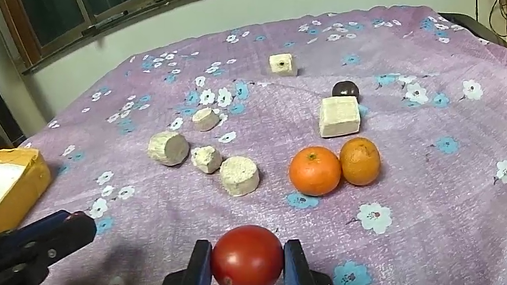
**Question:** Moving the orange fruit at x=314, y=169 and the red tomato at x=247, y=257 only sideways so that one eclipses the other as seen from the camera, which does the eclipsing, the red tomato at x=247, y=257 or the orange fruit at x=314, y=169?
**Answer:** The red tomato.

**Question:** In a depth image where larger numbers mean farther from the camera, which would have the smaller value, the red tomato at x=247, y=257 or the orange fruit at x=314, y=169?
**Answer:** The red tomato.

